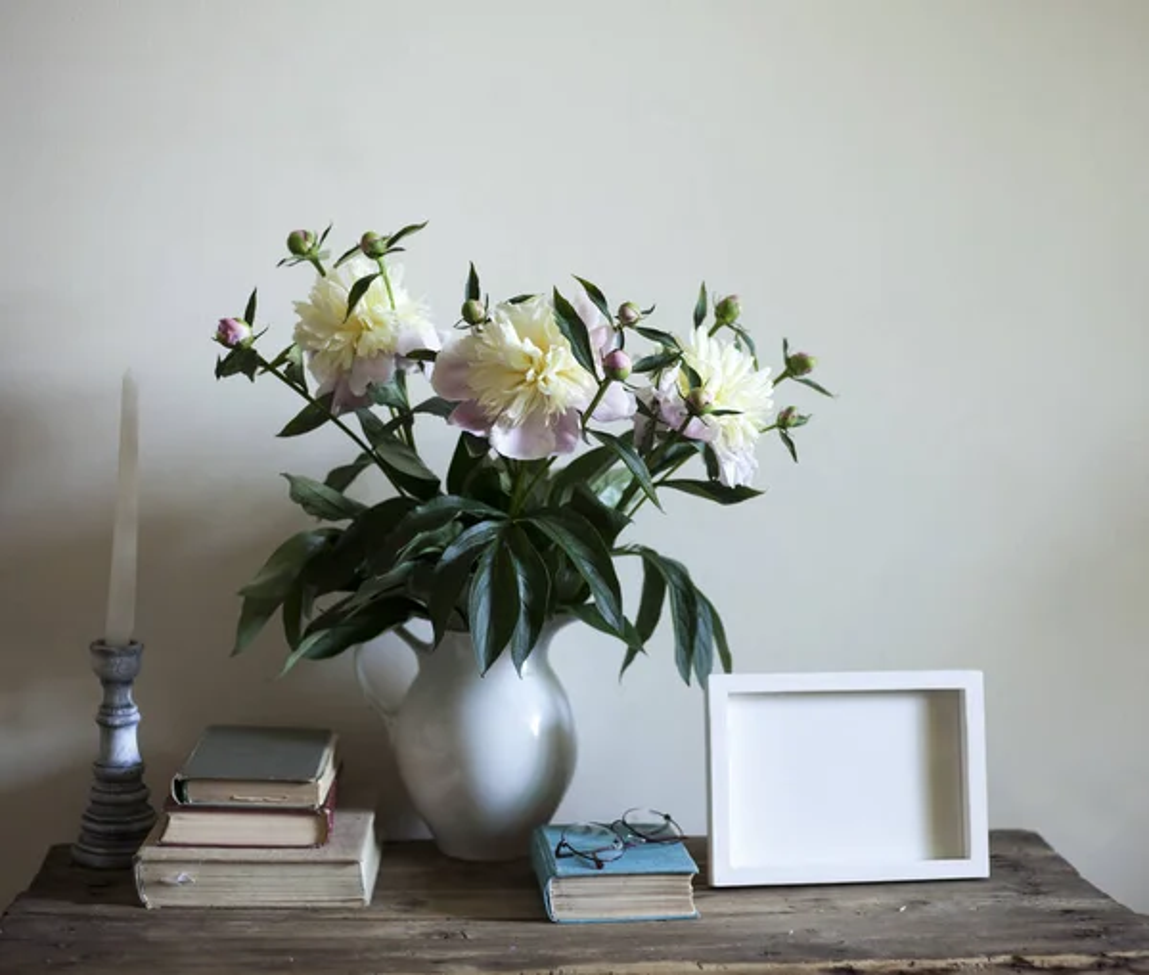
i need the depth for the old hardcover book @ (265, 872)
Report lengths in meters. Depth: 1.701 m.
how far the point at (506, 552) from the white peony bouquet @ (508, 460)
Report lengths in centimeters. Roughly 11.7 cm.
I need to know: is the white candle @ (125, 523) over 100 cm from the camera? yes
